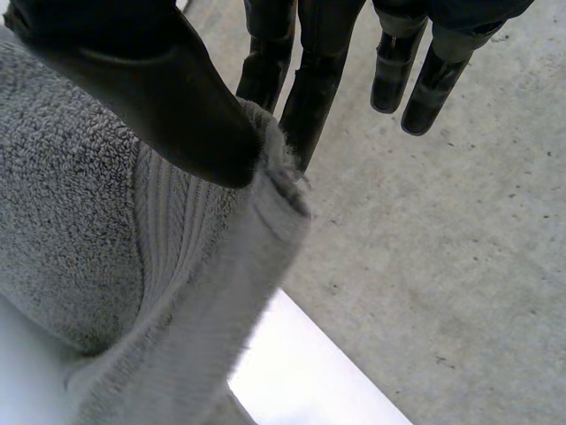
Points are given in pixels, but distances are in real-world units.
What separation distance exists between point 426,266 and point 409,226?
71mm

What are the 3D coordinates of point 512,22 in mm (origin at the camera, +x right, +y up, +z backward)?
(369, 296, -547)

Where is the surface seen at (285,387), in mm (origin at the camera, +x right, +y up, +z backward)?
(7, -244, -477)

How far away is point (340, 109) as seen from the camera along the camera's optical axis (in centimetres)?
68.0

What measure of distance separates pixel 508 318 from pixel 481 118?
308mm

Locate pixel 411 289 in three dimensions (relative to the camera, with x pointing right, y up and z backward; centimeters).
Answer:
(21.6, -13.0, -57.1)

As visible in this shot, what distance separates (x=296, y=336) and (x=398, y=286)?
0.19 meters

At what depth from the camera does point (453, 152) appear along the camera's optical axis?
568mm

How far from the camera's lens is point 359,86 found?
66.6cm

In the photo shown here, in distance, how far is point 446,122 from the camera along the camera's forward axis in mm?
578

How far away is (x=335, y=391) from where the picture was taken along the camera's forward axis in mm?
515

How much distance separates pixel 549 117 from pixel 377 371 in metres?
0.47

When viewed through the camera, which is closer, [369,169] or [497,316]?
[497,316]

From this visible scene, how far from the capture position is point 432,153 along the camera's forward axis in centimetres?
58.3

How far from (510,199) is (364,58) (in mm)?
363

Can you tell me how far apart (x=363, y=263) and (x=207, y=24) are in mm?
727

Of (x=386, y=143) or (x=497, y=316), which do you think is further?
(x=386, y=143)

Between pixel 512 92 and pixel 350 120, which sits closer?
pixel 512 92

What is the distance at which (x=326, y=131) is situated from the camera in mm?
689

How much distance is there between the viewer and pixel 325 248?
65.7 centimetres

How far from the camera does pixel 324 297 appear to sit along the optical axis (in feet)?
2.12
